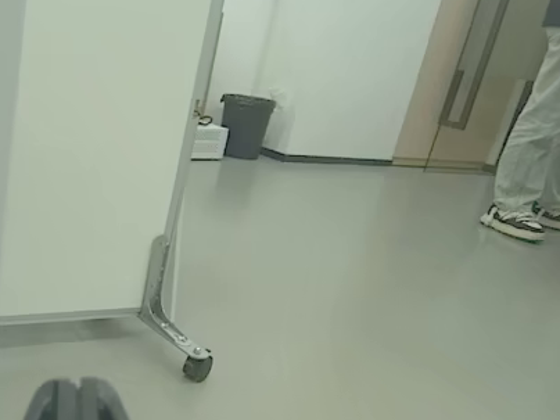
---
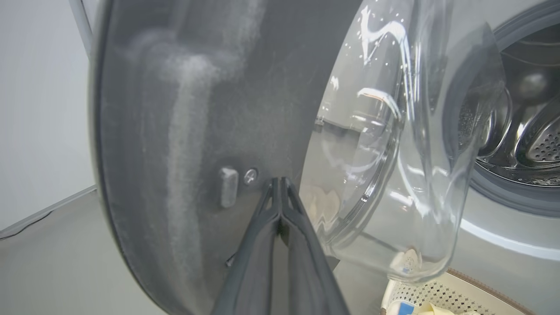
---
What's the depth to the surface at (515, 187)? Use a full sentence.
Seen from the camera, the surface at (515, 187) lies at a depth of 36 cm.
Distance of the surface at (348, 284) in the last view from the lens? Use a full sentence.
The depth of the surface at (348, 284) in the last view is 55 cm.
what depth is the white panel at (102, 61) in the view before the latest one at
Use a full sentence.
The scene depth at the white panel at (102, 61) in the view before the latest one is 113 cm.
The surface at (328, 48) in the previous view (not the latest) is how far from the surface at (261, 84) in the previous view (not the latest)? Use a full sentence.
The distance from the surface at (261, 84) in the previous view (not the latest) to the surface at (328, 48) in the previous view (not the latest) is 38 cm.
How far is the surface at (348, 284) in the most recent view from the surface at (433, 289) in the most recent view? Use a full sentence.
The distance separating the surface at (348, 284) in the most recent view and the surface at (433, 289) in the most recent view is roughly 19 cm.
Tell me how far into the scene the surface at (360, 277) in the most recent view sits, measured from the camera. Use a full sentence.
The camera is separated from the surface at (360, 277) in the most recent view by 56 cm.
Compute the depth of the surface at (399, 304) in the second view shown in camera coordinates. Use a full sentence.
The distance from the camera to the surface at (399, 304) in the second view shown is 48 cm.
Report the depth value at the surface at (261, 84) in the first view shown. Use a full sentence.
The surface at (261, 84) in the first view shown lies at roughly 391 cm from the camera.
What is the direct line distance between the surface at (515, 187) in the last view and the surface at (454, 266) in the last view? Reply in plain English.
Straight-line distance, the surface at (515, 187) in the last view to the surface at (454, 266) in the last view: 21 cm.
